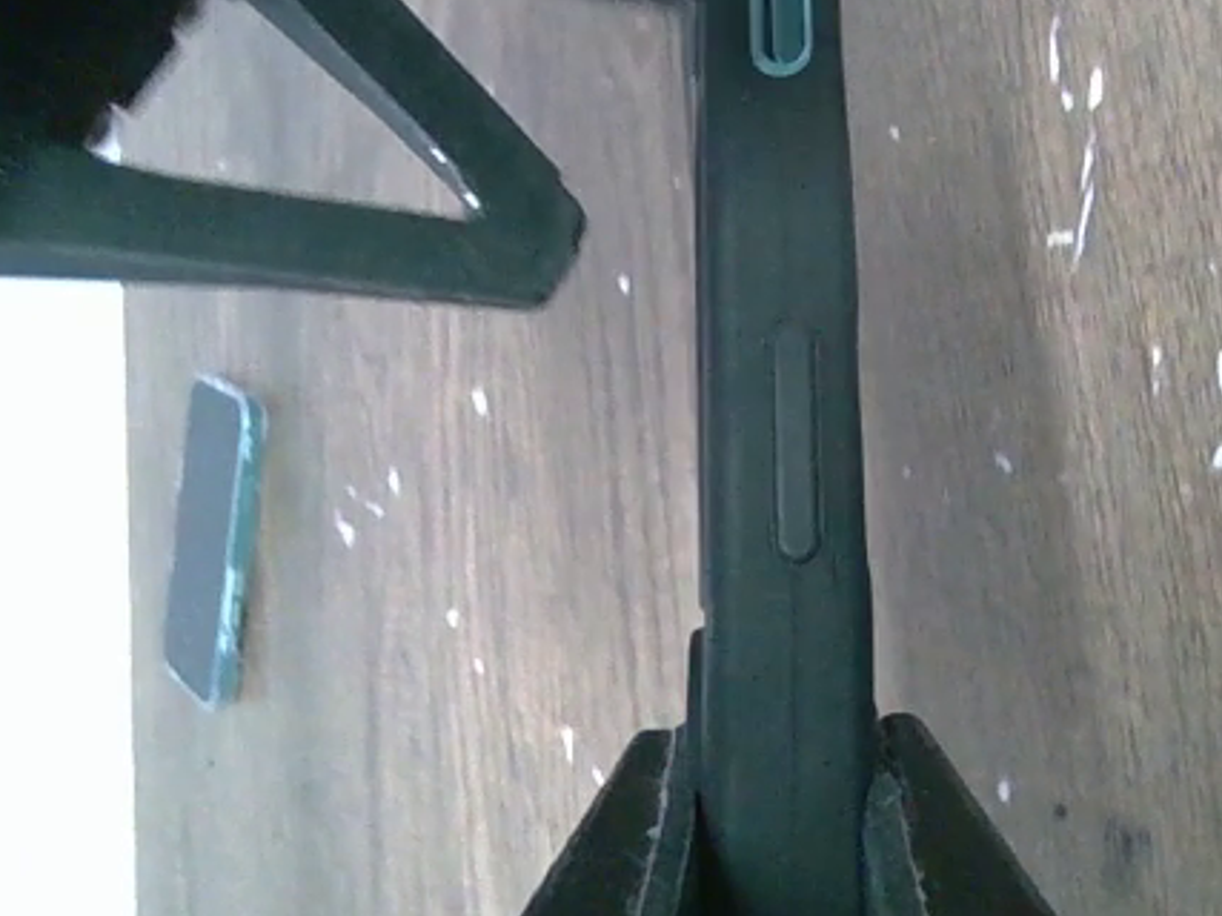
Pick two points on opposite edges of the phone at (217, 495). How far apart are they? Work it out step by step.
True size ≈ 14.8 cm
Edge pixels: (197, 695), (229, 385)
Size in pixels = √((229 - 197)² + (695 - 385)²) = 312 px
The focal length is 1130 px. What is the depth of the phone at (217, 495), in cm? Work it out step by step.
Depth = focal length × true size / size in pixels = 1130 × 14.8 / 312 = 53.6 cm
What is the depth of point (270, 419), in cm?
50.9
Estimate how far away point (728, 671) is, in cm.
7.9
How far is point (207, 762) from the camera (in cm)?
55.2
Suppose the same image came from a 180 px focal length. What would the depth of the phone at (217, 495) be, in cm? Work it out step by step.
Depth = focal length × true size / size in pixels = 180 × 14.8 / 312 = 8.5 cm
